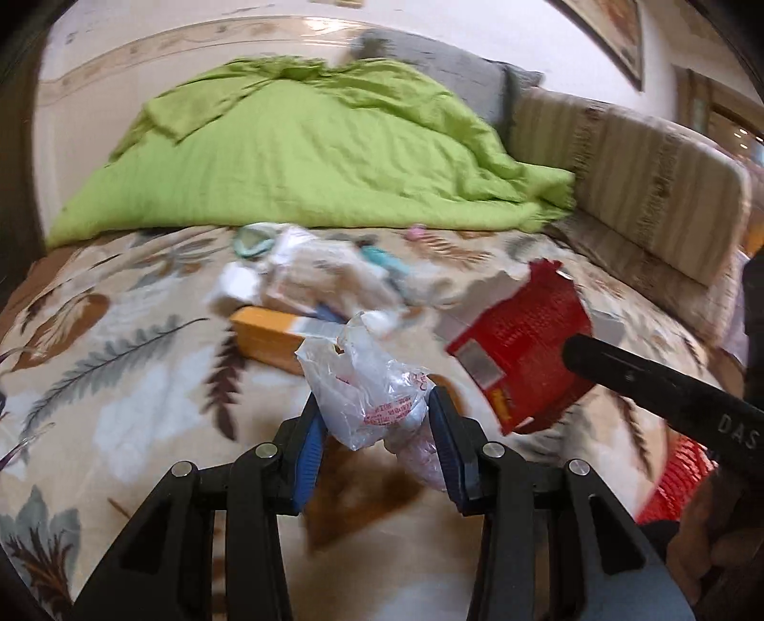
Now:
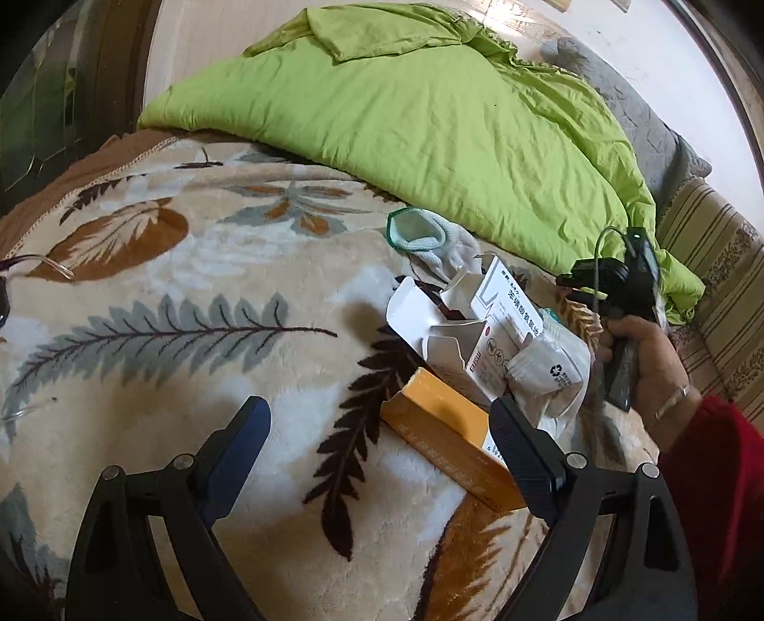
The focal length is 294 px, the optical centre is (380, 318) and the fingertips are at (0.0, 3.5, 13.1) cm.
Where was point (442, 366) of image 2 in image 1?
[268, 304]
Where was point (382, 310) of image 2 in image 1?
[238, 296]
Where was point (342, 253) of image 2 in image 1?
[207, 275]
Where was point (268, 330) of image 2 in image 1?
[169, 333]
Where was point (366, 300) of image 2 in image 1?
[225, 294]
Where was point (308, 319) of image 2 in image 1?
[191, 317]
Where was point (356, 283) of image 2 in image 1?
[216, 287]
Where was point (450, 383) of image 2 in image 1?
[277, 310]
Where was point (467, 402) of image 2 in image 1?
[288, 315]
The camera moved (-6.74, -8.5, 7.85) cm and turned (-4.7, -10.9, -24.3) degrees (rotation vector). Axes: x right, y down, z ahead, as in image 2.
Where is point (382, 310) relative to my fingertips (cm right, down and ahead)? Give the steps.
In image 1: (238, 296)
Lens distortion: too large to triangulate
Estimated depth ≈ 21.6 cm
Right of the camera = (x − centre x) × depth ÷ focal length = (382 − 380) × 21.6 ÷ 294 = 0.1 cm
Down from the camera = (y − centre y) × depth ÷ focal length = (310 − 318) × 21.6 ÷ 294 = -0.6 cm
Offset = (right, down, depth) − fingertips = (0.1, -0.6, 21.6) − (0.0, 3.5, 13.1) = (0.1, -4.1, 8.5) cm
Is that point where the fingertips would close? no
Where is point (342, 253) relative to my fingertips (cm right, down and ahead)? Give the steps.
In image 1: (207, 275)
Lens distortion: too large to triangulate
Estimated depth ≈ 22.3 cm
Right of the camera = (x − centre x) × depth ÷ focal length = (342 − 380) × 22.3 ÷ 294 = -2.9 cm
Down from the camera = (y − centre y) × depth ÷ focal length = (253 − 318) × 22.3 ÷ 294 = -4.9 cm
Offset = (right, down, depth) − fingertips = (-2.9, -4.9, 22.3) − (0.0, 3.5, 13.1) = (-2.9, -8.4, 9.2) cm
Is that point where the fingertips would close? no
